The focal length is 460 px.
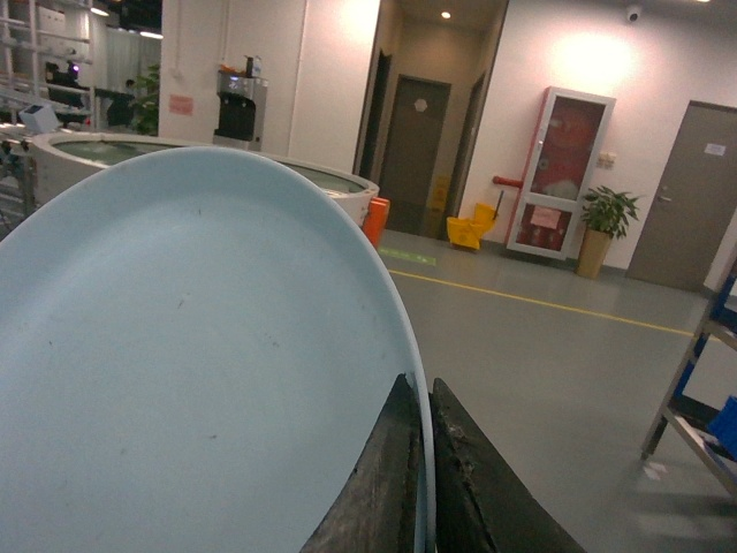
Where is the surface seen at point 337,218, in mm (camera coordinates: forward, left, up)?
(117, 9, 17)

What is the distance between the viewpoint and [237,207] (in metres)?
0.140

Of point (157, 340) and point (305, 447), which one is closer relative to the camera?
point (305, 447)

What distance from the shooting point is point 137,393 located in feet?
0.435

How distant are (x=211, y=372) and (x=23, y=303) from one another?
0.073 meters

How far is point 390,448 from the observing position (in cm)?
7.5

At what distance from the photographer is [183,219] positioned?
14.7 centimetres

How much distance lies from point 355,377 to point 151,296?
0.255ft

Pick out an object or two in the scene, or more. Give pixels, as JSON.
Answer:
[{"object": "shelf", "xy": [703, 391]}]

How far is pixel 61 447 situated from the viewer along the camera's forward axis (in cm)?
13.2

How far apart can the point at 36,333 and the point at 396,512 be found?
0.140 meters

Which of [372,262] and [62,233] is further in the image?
[62,233]

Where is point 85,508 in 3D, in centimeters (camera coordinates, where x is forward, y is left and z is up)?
(12.4, 7.7, -6.0)

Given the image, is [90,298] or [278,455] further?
[90,298]

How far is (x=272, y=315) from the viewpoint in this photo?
0.129 meters

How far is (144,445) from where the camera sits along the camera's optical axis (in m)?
0.126

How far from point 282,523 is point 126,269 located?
97mm

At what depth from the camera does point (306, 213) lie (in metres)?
0.126
